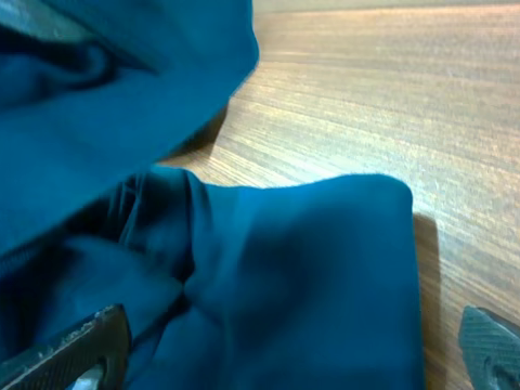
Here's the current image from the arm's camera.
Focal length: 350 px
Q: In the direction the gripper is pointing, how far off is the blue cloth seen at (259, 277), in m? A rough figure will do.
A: 0.08 meters
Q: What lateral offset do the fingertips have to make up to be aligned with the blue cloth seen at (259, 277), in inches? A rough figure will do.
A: 1 inch left
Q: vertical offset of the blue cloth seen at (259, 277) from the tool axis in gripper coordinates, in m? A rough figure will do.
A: 0.05 meters down
